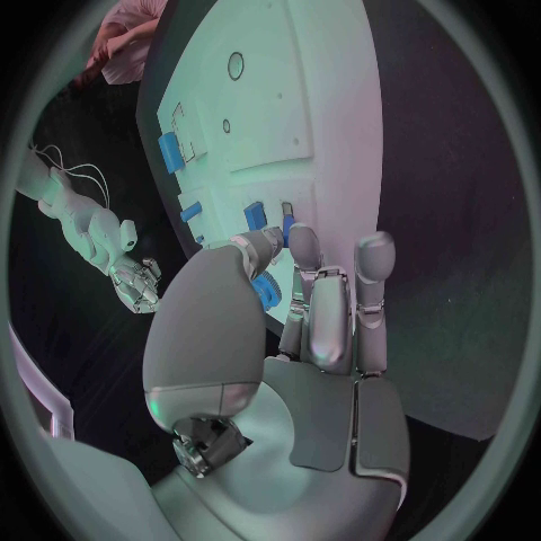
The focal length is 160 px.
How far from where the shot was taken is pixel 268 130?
0.105 meters

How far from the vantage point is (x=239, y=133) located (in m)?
0.124

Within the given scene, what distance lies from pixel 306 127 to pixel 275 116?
0.027m

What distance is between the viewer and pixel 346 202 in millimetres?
105

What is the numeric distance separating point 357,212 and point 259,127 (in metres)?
0.097

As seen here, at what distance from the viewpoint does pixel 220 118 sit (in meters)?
0.128

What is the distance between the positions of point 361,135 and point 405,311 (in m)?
0.131

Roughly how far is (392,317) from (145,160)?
795mm

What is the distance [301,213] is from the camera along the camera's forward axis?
0.130 meters

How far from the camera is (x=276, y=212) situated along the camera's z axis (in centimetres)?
14.8

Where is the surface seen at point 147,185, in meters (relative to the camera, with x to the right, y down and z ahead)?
(-0.535, -0.290, 0.484)

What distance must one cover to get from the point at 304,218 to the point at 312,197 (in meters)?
0.017

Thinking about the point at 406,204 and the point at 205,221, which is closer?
the point at 406,204

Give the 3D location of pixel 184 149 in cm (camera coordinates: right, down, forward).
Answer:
(-13.3, -14.5, 18.0)

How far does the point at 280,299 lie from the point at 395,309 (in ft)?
0.522

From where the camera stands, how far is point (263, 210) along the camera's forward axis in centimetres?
15.8

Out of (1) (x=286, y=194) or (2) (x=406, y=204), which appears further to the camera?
(1) (x=286, y=194)

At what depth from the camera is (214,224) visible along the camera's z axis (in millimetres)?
253

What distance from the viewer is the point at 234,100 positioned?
0.107 m

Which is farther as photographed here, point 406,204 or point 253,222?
point 253,222

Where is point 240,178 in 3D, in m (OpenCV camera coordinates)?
(-0.038, -0.086, 0.165)

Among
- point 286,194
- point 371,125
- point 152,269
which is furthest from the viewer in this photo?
point 152,269

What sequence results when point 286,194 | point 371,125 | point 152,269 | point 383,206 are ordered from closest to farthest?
1. point 371,125
2. point 383,206
3. point 286,194
4. point 152,269
